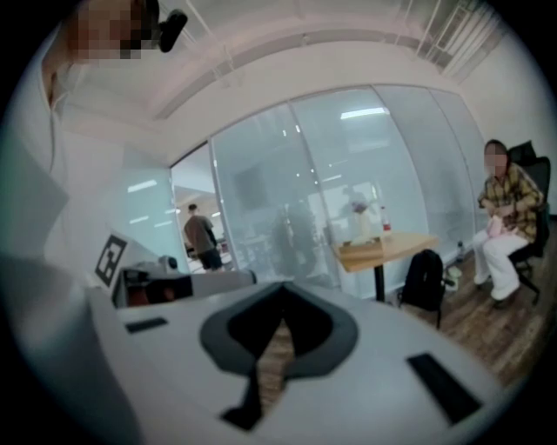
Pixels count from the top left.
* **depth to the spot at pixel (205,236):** 2.08 metres
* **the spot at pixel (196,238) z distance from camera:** 2.07 metres
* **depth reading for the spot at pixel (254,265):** 1.41 metres
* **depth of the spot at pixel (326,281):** 1.24 metres
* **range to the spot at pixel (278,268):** 1.35 metres
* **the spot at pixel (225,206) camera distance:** 1.47 metres
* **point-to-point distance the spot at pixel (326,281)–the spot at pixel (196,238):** 2.15 metres
